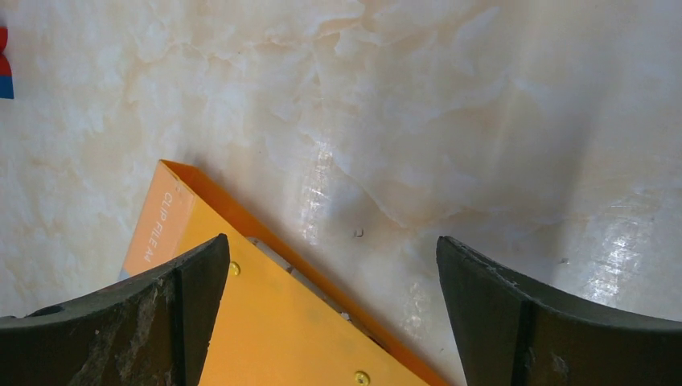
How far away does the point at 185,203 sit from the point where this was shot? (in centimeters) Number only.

19.6

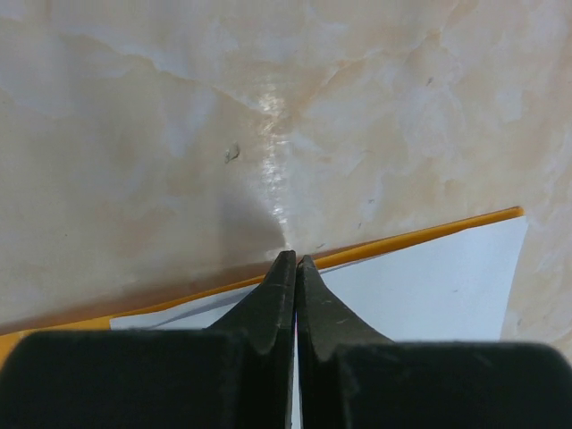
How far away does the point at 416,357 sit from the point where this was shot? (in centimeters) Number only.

3.2

